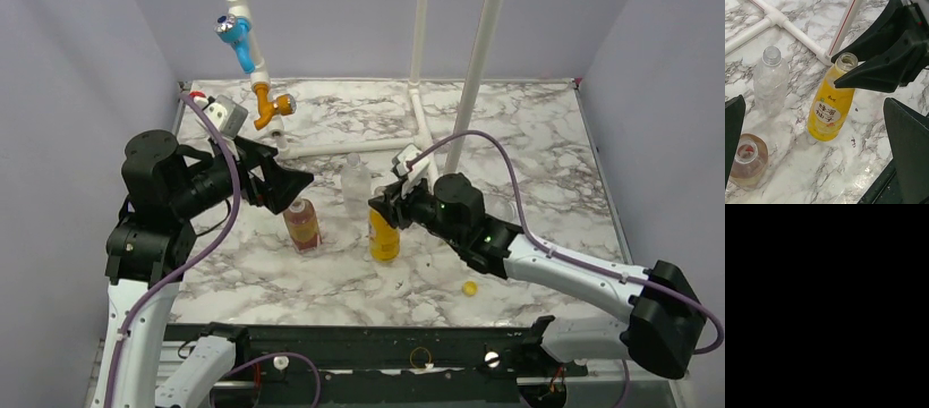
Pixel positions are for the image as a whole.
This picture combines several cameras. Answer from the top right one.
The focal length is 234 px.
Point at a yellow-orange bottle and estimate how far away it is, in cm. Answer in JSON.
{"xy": [831, 106], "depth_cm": 36.0}
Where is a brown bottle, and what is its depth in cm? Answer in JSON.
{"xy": [748, 162], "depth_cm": 31.0}
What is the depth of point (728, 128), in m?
0.123
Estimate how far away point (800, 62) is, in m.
0.617
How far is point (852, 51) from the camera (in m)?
0.320
